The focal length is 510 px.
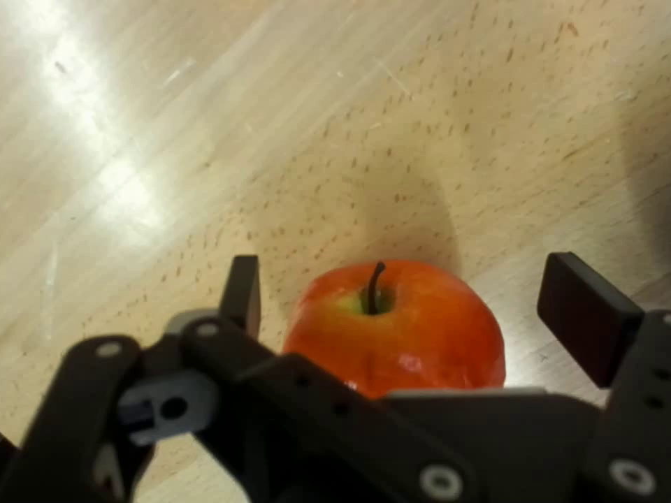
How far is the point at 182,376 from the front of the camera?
0.361ft

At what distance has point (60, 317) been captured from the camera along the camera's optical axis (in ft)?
0.821

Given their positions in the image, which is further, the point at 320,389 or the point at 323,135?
the point at 323,135

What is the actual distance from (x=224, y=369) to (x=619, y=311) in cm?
9.7

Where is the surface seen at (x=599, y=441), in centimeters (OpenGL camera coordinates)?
(3.8, -2.7, -7.4)

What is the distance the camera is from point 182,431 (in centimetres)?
11.6

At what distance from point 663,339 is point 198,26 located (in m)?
0.189

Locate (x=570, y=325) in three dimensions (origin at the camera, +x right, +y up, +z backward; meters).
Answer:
(0.066, -0.021, -0.147)

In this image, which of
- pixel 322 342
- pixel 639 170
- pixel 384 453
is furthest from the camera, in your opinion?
pixel 639 170

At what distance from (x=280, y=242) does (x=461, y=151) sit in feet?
0.277

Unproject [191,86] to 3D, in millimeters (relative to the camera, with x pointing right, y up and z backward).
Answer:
(-59, 68, -209)

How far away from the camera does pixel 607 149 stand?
0.642ft

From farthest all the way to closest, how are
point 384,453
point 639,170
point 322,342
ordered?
point 639,170 > point 322,342 > point 384,453

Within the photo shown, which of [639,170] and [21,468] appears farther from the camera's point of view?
[639,170]

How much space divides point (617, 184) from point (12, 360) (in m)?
0.293

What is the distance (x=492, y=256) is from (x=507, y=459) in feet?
0.458

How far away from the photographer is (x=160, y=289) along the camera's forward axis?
0.783 feet

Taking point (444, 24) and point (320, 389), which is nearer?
point (320, 389)

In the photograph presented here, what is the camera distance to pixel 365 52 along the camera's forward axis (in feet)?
0.646

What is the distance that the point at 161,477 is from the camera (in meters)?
0.267

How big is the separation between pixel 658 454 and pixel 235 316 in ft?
0.283

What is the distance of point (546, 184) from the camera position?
0.202 metres

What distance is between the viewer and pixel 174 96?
0.694ft
